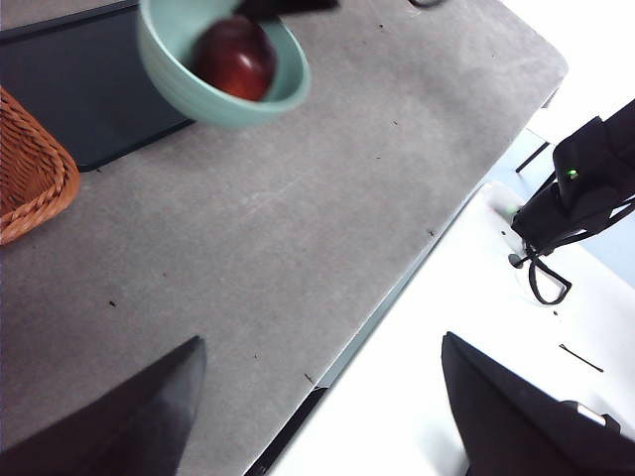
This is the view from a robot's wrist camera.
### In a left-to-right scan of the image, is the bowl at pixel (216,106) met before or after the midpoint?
before

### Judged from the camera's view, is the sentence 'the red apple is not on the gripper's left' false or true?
false

